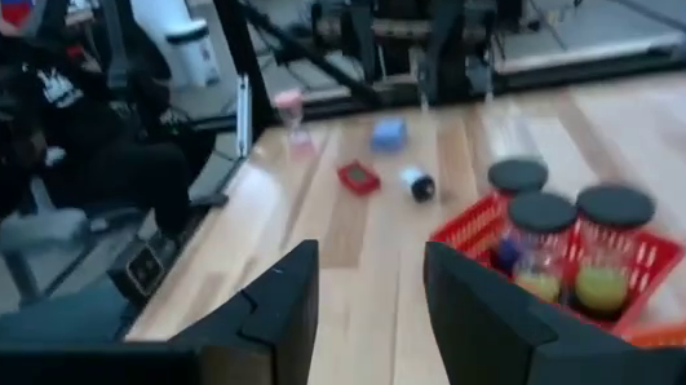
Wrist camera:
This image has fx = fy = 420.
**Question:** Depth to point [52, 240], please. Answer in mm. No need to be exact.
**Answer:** 757 mm

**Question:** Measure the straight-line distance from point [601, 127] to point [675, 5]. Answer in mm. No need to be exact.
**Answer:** 3923 mm

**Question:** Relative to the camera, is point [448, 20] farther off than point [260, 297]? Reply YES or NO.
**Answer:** YES

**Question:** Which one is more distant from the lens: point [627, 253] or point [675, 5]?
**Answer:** Point [675, 5]

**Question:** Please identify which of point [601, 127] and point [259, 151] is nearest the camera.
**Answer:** Point [601, 127]

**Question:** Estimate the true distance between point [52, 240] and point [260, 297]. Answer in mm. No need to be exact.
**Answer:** 864 mm

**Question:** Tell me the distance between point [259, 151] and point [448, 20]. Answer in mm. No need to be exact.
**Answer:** 426 mm

